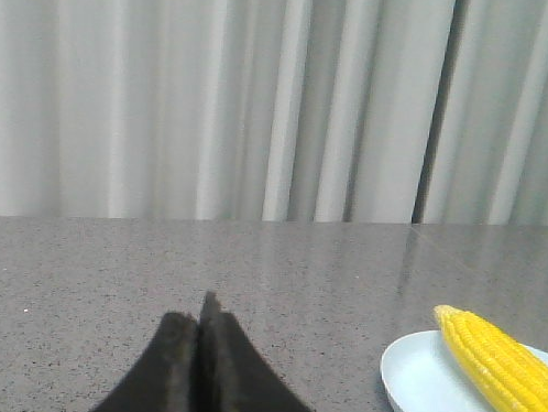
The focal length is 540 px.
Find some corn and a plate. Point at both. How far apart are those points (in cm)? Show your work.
Corn: at (512, 378), depth ≈ 39.6 cm
Plate: at (434, 398), depth ≈ 43.1 cm
Gap in the image plane ≈ 4.9 cm
Depth gap = 43.1 - 39.6 = 3.5 cm
Straight-line distance = √(gap in the image plane² + depth gap²) = √(4.9² + 3.5²) = 6.0 cm
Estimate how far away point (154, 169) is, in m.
0.804
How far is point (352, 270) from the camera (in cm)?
66.9
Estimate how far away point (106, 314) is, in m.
0.535
